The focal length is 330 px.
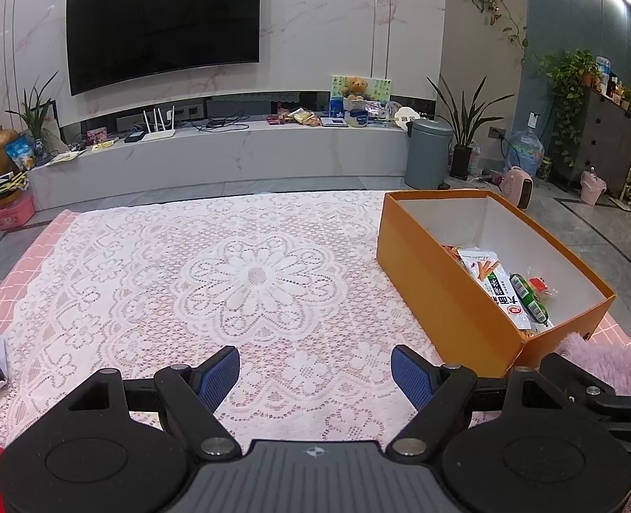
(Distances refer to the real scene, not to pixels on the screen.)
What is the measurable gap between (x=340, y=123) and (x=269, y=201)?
4.370ft

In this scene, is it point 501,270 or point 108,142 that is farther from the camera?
point 108,142

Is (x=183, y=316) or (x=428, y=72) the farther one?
(x=428, y=72)

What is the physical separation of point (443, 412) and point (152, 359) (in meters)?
0.36

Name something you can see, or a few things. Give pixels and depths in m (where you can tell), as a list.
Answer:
- grey bin (426, 154): 1.690 m
- open orange box (439, 282): 0.350 m
- lace-covered table (181, 279)
- stand (0, 354)
- TV bench (225, 152): 1.727 m

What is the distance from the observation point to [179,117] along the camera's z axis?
174.9 centimetres

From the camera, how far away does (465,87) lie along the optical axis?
189.6cm

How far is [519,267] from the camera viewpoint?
17.97 inches

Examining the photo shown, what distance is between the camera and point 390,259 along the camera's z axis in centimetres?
46.5

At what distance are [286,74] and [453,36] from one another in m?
1.15

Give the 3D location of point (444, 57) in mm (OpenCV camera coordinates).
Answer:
(850, -1331, 1761)

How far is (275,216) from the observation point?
0.63 m

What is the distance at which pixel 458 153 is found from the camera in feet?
6.45

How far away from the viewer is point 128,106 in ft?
5.45

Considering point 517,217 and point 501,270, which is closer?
point 501,270

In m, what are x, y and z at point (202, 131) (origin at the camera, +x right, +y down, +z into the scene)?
(-0.637, -0.720, 1.691)

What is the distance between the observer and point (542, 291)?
0.39 m

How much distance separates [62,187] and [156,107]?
0.80m
